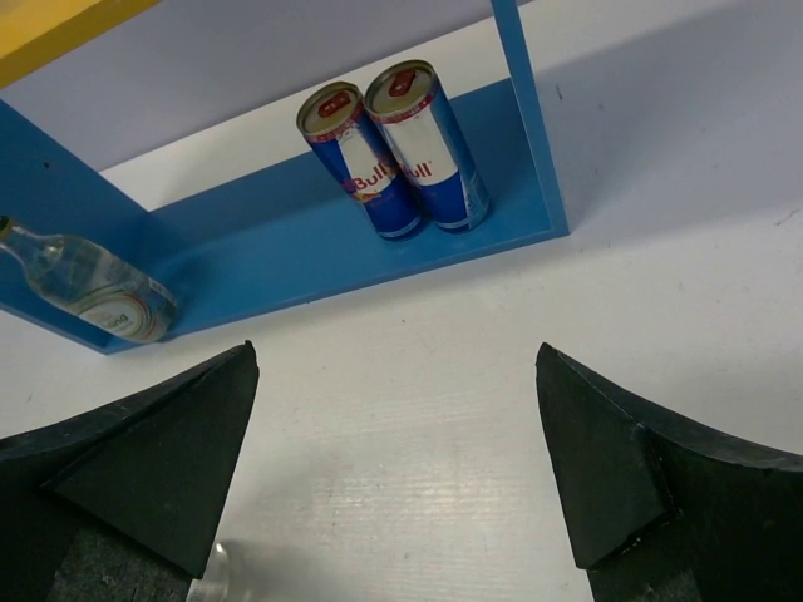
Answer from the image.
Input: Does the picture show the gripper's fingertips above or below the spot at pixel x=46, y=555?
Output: above
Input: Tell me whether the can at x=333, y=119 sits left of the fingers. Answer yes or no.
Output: yes
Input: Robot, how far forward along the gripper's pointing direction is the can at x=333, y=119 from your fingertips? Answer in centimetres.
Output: 23 centimetres
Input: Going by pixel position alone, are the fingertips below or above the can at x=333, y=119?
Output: below
